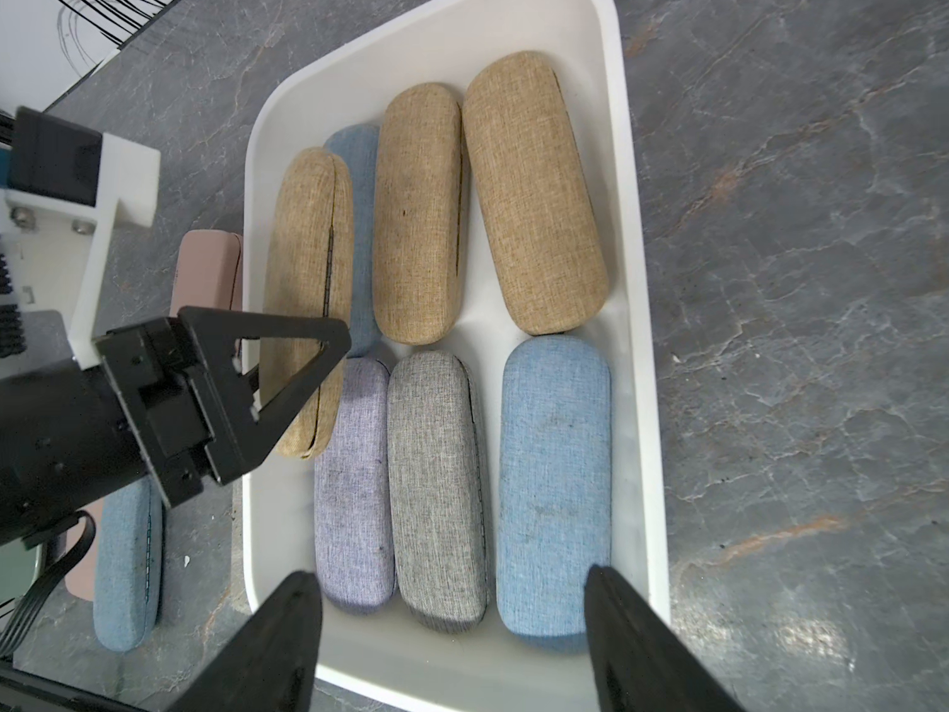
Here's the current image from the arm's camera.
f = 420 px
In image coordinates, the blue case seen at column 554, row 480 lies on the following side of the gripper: right.
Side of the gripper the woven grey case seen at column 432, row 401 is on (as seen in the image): left
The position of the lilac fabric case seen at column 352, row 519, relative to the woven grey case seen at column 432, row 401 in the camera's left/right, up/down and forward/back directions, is 5.3 cm left, 7.3 cm down and 1.9 cm forward.
